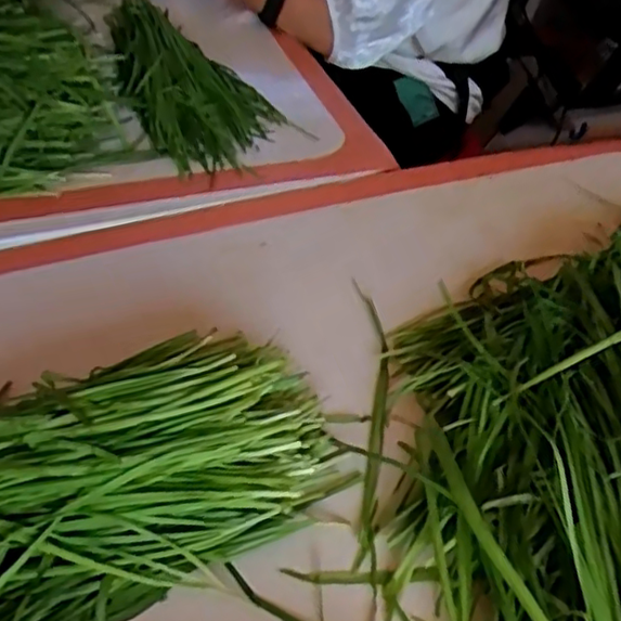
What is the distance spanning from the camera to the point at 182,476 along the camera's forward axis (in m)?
0.376

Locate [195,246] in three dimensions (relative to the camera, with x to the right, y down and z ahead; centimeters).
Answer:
(-10.0, -5.6, 59.5)

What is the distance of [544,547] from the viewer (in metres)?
0.380

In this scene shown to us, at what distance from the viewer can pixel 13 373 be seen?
49.4 centimetres

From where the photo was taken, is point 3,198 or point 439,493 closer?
point 439,493

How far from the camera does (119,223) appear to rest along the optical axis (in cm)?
61.2

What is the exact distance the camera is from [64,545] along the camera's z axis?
1.201 ft

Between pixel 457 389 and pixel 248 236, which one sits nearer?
pixel 457 389

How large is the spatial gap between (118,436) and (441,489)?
19.0 centimetres

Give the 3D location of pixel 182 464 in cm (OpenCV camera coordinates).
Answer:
(-7.0, 8.4, 37.4)

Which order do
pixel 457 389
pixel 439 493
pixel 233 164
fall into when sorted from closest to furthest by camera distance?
pixel 439 493 < pixel 457 389 < pixel 233 164

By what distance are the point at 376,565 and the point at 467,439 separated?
0.313ft

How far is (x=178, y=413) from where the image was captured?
1.232 feet

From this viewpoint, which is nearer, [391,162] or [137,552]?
[137,552]

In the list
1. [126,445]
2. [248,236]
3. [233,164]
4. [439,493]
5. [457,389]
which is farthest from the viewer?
[233,164]

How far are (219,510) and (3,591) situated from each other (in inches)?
4.61

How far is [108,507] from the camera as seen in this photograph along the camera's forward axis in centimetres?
37.0

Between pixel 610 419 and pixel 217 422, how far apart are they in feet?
0.818

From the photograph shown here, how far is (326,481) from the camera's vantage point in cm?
43.1

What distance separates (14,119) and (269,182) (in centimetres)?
23.6

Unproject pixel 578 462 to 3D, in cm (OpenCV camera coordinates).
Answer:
(15.5, 8.8, 39.4)

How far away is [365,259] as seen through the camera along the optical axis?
604 millimetres

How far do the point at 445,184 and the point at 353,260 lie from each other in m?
0.148
